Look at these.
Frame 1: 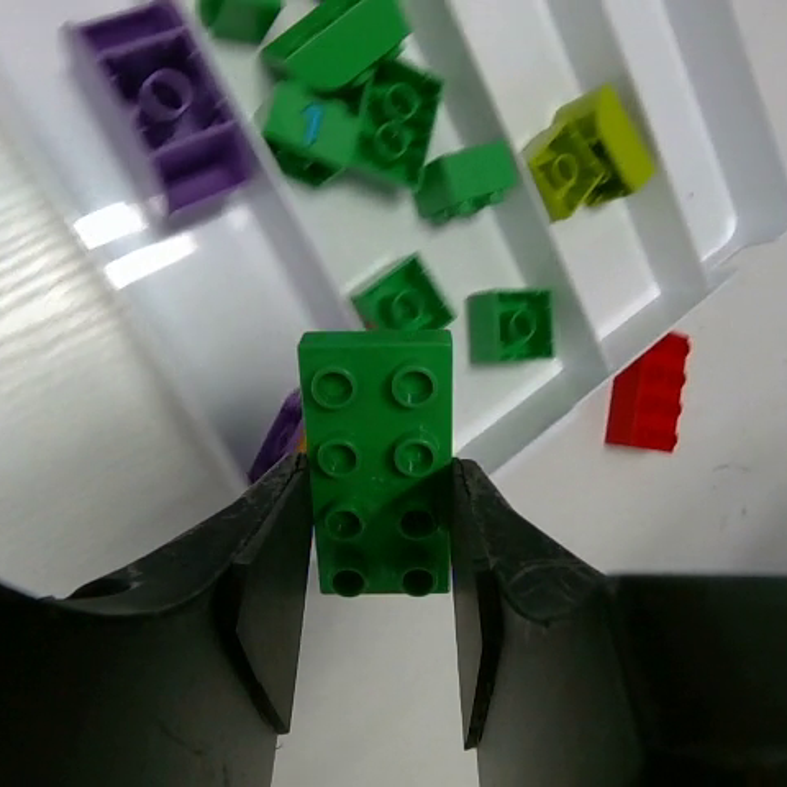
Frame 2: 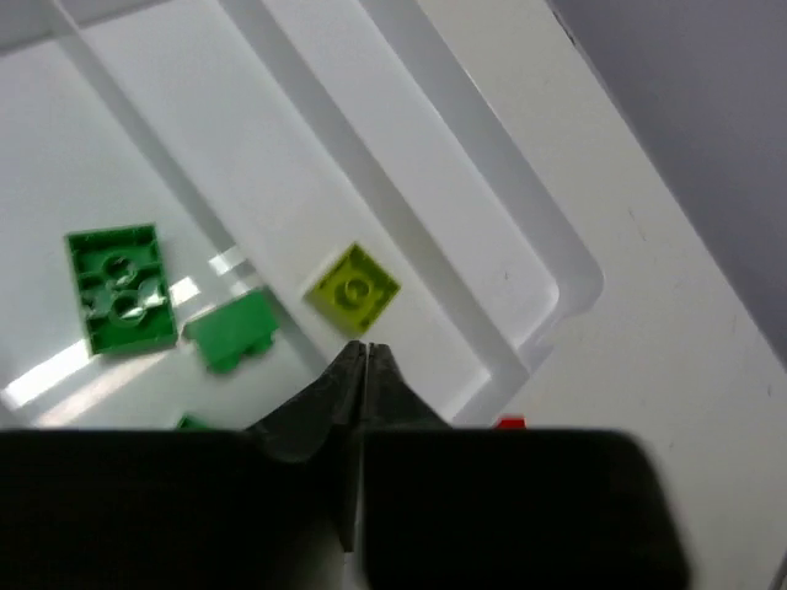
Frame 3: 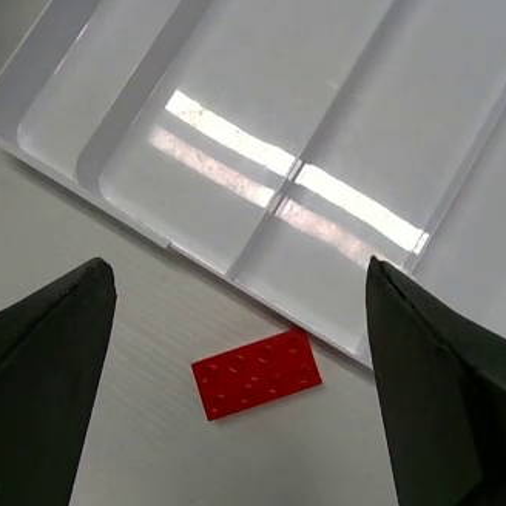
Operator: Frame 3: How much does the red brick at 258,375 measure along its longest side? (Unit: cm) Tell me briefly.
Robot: It's 6.4 cm long.
